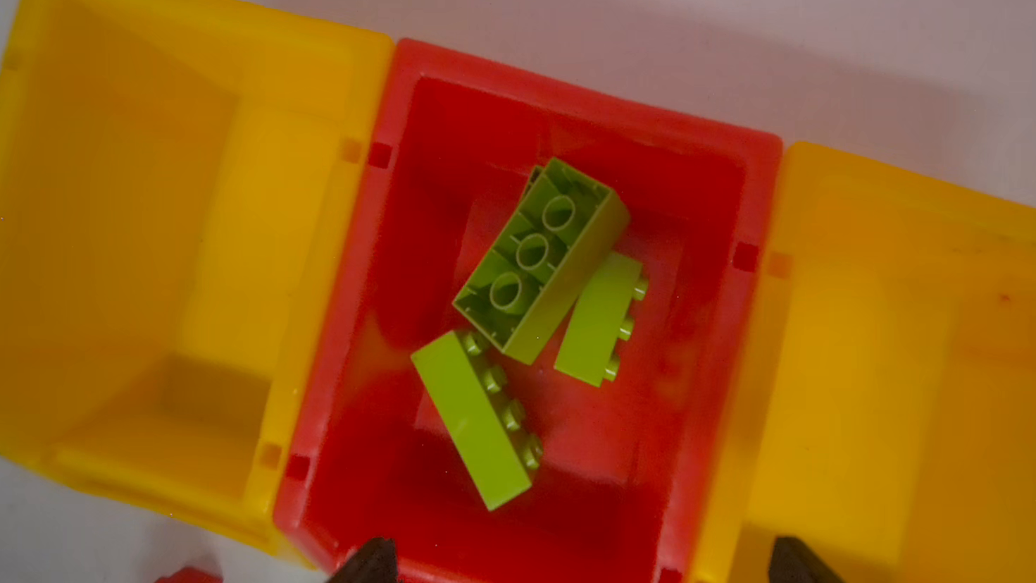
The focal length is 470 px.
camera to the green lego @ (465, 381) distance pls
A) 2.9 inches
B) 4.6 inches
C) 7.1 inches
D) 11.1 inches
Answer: C
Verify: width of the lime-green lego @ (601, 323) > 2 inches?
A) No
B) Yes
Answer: A
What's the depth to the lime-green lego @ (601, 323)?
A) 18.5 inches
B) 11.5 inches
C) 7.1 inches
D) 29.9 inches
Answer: C
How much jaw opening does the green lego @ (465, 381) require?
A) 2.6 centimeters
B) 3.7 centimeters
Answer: A
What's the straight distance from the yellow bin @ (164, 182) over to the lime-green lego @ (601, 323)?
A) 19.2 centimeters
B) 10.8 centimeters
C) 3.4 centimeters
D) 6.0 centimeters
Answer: A
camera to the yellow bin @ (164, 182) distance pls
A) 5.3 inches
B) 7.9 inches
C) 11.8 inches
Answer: B
